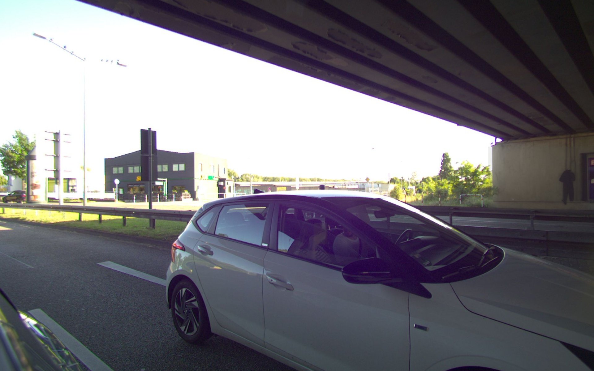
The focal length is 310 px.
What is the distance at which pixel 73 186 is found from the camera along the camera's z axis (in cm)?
6144

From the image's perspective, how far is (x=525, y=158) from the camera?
65.2 ft

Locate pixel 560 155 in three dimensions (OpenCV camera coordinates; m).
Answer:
(16.28, -1.73, 18.77)

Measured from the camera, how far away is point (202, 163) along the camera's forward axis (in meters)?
49.8

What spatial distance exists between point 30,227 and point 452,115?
68.0 ft

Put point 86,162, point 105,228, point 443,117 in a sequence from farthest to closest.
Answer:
1. point 86,162
2. point 443,117
3. point 105,228

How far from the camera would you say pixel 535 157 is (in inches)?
783

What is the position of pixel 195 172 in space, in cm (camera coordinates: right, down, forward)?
(-1499, -180, 4770)

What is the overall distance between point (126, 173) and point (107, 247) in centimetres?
4898

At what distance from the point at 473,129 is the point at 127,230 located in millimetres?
18801

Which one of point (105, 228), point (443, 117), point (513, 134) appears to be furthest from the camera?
point (513, 134)

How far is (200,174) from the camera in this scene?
49.1 meters

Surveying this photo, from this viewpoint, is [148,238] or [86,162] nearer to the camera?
[148,238]

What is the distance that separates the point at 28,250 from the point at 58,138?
16639 millimetres

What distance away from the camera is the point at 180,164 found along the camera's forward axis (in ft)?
159

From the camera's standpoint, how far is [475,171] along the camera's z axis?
1898 inches

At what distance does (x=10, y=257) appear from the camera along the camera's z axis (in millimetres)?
7221

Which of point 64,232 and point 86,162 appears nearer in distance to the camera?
point 64,232

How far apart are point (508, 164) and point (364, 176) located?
12.2 metres

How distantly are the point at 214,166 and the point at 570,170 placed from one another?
46088mm

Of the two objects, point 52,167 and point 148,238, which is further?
point 52,167

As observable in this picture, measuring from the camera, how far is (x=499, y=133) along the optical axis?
20.0m

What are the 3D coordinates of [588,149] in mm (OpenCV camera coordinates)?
(17655, -2017, 18389)
